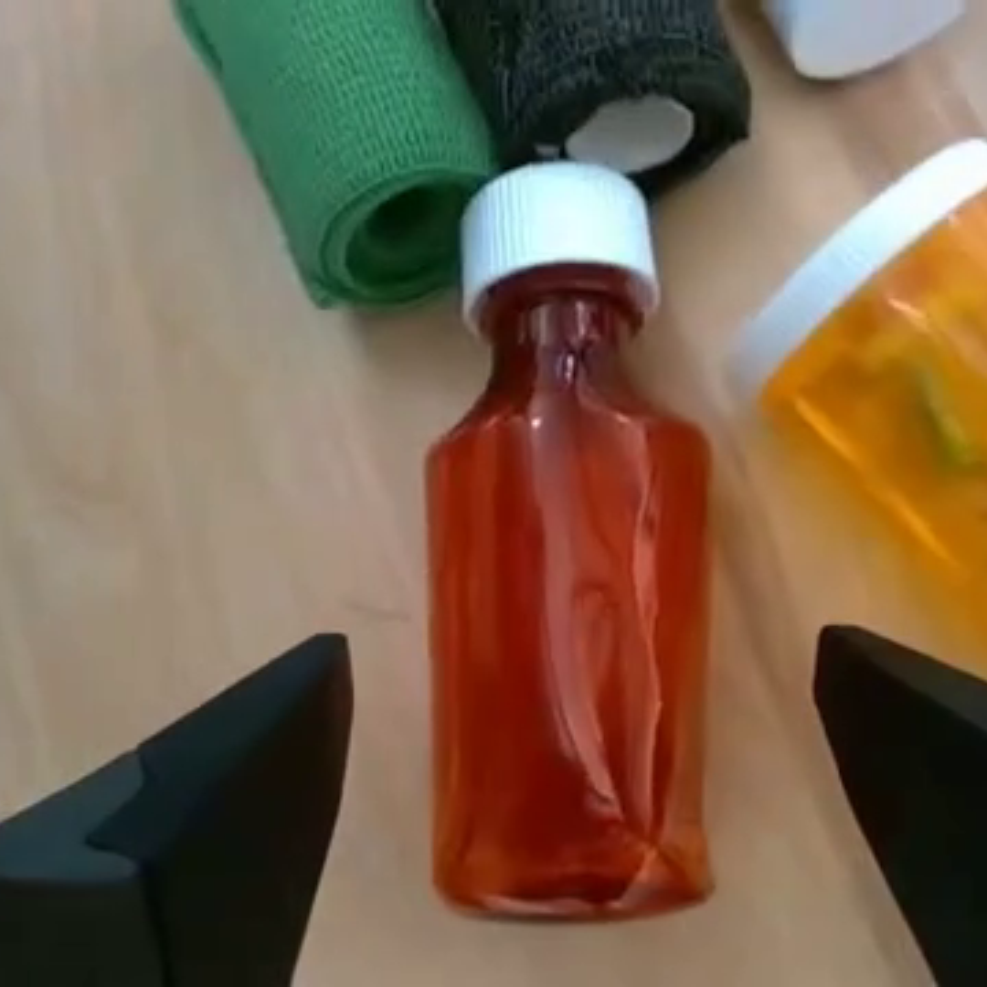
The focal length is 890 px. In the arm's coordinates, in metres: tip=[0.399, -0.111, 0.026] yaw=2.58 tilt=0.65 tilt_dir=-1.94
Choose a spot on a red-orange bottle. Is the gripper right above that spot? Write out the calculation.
Red-orange bottle: pixel (568, 659)
Spot straight below the gripper: (577, 657)
Error right in the image ≈ -0.001 m
Error up in the image ≈ -0.001 m
Image right, in the arm's axes = (cos(yaw), sin(yaw)) = (cos(2.58), sin(2.58)) = (-0.846, 0.533)
Image up, in the arm's axes = (-sin(yaw), cos(yaw)) = (-0.533, -0.846)
Move = error right * image right + error up * image up = -0.001 * (-0.846, 0.533) + (-0.001) * (-0.533, -0.846) = (0.001, 0.000) m
New position = tip + move = (0.399, -0.111) + (0.001, 0.000) = (0.400, -0.111) m
Length of the move = sqrt(0.001^2 + 0.000^2) = 0.001 m
Lined up (within 0.02 m)? 0.001 < 0.02, so yes
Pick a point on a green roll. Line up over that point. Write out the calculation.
Green roll: pixel (352, 138)
Spot straight below the gripper: (577, 657)
Error right in the image ≈ -0.029 m
Error up in the image ≈ 0.072 m
Image right, in the arm's axes = (cos(yaw), sin(yaw)) = (cos(2.58), sin(2.58)) = (-0.846, 0.533)
Image up, in the arm's axes = (-sin(yaw), cos(yaw)) = (-0.533, -0.846)
Move = error right * image right + error up * image up = -0.029 * (-0.846, 0.533) + 0.072 * (-0.533, -0.846) = (-0.014, -0.076) m
New position = tip + move = (0.399, -0.111) + (-0.014, -0.076) = (0.385, -0.187) m
Length of the move = sqrt((-0.014)^2 + (-0.076)^2) = 0.077 m
Already lined up (within 0.02 m)? 0.077 >= 0.02, so no
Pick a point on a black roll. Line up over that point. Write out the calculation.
Black roll: pixel (601, 80)
Spot straight below the gripper: (577, 657)
Error right in the image ≈ 0.006 m
Error up in the image ≈ 0.075 m
Image right, in the arm's axes = (cos(yaw), sin(yaw)) = (cos(2.58), sin(2.58)) = (-0.846, 0.533)
Image up, in the arm's axes = (-sin(yaw), cos(yaw)) = (-0.533, -0.846)
Move = error right * image right + error up * image up = 0.006 * (-0.846, 0.533) + 0.075 * (-0.533, -0.846) = (-0.045, -0.060) m
New position = tip + move = (0.399, -0.111) + (-0.045, -0.060) = (0.354, -0.171) m
Length of the move = sqrt((-0.045)^2 + (-0.060)^2) = 0.075 m
Already lined up (within 0.02 m)? 0.075 >= 0.02, so no
